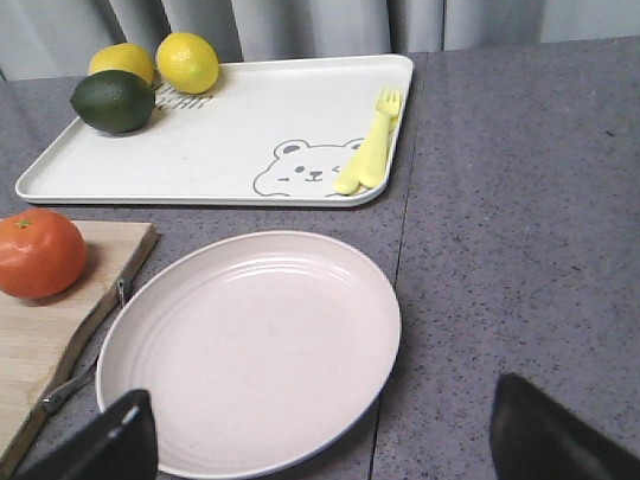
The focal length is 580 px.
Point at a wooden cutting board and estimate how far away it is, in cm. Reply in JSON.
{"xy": [26, 344], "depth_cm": 42.0}
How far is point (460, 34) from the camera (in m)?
0.673
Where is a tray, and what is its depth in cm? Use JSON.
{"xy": [279, 122], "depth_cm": 61.5}
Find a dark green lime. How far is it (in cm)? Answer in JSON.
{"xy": [113, 101], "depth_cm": 61.1}
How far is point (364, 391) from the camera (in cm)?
34.4
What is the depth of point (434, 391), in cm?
35.4
